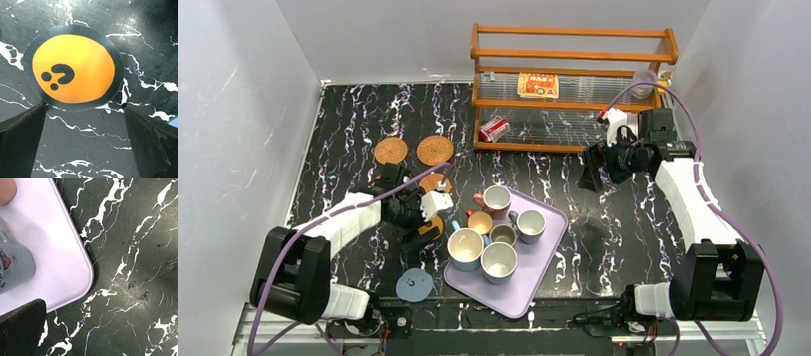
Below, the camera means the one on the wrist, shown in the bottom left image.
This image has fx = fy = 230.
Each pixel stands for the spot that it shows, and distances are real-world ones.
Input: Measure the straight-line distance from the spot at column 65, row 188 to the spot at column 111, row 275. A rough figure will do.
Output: 13cm
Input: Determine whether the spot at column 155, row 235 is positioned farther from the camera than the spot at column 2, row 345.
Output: Yes
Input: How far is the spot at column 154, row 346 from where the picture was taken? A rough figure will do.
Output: 28cm
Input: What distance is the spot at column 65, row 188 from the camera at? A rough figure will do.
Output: 30cm
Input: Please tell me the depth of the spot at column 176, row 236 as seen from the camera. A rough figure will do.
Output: 26cm
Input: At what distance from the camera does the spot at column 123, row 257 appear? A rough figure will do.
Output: 28cm
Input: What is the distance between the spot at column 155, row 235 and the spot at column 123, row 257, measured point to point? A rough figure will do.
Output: 5cm
